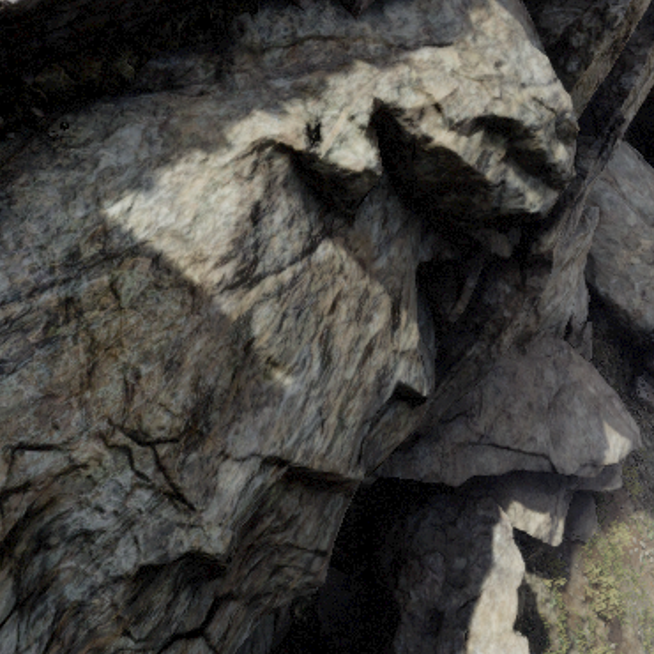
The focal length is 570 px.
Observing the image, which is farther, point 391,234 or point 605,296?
point 605,296

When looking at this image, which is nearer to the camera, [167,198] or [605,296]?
[167,198]

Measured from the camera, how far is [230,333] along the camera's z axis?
425cm

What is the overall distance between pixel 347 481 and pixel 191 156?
3322 millimetres

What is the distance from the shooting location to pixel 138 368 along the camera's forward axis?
3.77 meters

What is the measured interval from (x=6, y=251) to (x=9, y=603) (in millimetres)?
2133

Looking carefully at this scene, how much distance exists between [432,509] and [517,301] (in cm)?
393

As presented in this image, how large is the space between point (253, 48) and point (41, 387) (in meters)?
3.57

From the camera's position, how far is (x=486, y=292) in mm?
8856

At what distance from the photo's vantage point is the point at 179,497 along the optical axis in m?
3.88

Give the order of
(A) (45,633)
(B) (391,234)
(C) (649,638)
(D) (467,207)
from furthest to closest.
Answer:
1. (C) (649,638)
2. (D) (467,207)
3. (B) (391,234)
4. (A) (45,633)

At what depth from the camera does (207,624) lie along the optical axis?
4.67 metres

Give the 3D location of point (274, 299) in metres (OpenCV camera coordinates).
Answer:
(-0.44, -0.24, 4.63)

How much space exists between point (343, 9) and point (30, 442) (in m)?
4.99

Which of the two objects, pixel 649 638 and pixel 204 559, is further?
pixel 649 638

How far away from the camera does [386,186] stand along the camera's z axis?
20.8 ft

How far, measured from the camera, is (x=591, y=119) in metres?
9.75

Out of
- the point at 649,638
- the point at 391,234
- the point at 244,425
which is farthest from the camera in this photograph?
the point at 649,638

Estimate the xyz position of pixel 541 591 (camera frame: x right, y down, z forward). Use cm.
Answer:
(426, 526, 1243)

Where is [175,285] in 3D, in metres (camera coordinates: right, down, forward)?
(-1.10, -0.31, 4.00)

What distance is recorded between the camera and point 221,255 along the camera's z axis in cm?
423

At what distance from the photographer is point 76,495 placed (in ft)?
11.8

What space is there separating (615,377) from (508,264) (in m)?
8.83
